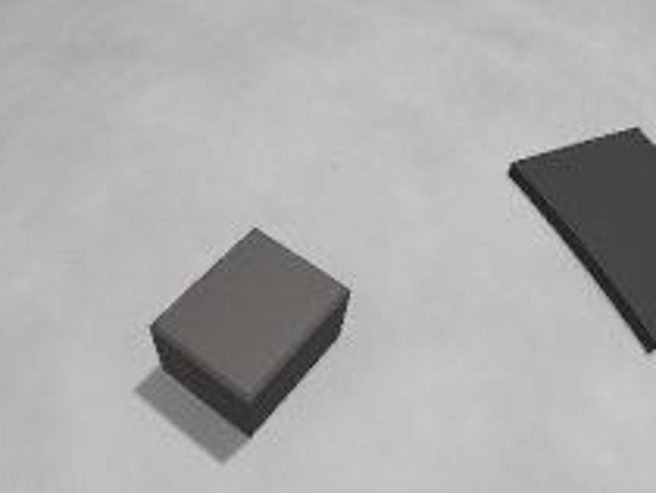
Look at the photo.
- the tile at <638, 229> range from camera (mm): 196
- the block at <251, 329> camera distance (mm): 131
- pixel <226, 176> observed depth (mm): 194
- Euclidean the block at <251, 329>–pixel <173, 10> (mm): 194
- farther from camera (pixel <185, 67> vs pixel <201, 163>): pixel <185, 67>
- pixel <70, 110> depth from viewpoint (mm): 211
